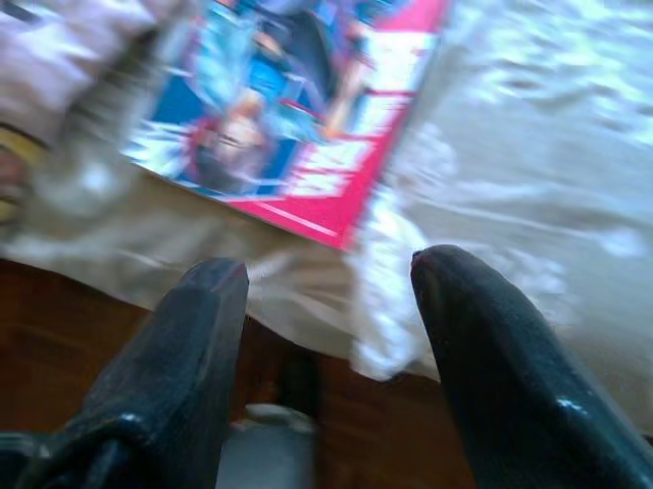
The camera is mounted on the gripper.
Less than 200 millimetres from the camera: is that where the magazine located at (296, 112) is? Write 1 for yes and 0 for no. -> 0
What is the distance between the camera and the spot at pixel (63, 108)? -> roughly 24.9 centimetres
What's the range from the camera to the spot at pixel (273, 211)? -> roughly 25.5 centimetres
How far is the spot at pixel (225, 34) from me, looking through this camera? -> roughly 25.8 centimetres
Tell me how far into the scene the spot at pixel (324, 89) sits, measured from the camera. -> roughly 25.8 centimetres
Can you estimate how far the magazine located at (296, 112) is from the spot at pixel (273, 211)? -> roughly 6.4 centimetres
